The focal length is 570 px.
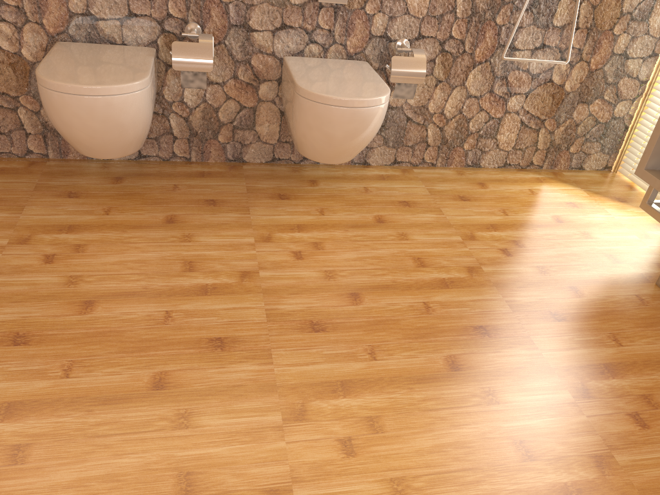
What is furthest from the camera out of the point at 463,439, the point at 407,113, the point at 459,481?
the point at 407,113

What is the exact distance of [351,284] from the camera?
1.96 meters

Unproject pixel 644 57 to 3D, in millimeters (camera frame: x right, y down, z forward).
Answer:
(1501, -907, 2731)

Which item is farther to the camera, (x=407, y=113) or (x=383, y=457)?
(x=407, y=113)

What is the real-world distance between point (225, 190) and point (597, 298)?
1.52 meters

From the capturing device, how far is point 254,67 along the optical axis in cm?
241

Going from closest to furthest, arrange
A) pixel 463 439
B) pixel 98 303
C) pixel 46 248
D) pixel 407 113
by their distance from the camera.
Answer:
1. pixel 463 439
2. pixel 98 303
3. pixel 46 248
4. pixel 407 113

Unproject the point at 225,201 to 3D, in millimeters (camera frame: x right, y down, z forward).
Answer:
(-430, -189, 2344)

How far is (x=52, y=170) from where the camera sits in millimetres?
2397

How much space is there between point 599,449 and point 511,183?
159cm

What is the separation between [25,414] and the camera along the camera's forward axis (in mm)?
1371

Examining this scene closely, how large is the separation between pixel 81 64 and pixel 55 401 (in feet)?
3.94

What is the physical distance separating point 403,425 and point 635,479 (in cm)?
58

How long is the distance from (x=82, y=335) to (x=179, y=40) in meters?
1.28

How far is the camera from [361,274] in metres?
2.02

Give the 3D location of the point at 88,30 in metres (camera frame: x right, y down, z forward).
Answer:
(-0.93, -0.84, 2.21)

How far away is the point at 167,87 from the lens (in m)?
2.38

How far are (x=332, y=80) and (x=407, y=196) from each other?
655 millimetres

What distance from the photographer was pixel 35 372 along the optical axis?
148 cm

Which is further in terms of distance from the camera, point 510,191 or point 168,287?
point 510,191

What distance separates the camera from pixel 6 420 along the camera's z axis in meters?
1.35

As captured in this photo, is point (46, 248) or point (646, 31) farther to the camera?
point (646, 31)

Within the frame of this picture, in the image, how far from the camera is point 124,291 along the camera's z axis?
5.88ft
